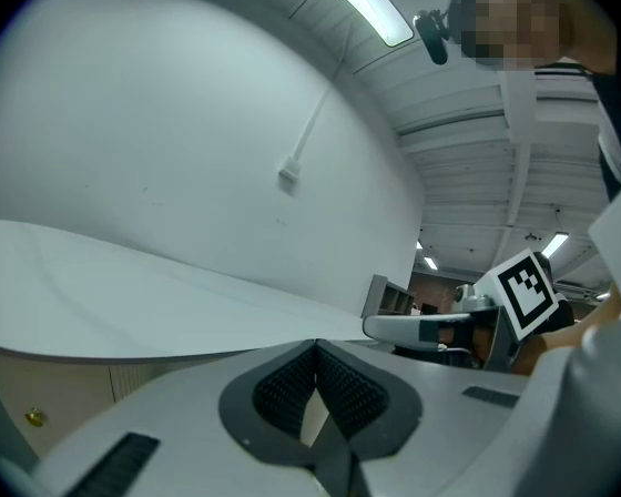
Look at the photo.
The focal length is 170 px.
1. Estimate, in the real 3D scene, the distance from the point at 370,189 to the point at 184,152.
1.183 metres
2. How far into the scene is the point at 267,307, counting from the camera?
0.421 metres
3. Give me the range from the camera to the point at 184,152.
0.504 metres
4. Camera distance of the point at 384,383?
0.052 metres
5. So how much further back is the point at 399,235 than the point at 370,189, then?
0.371 metres
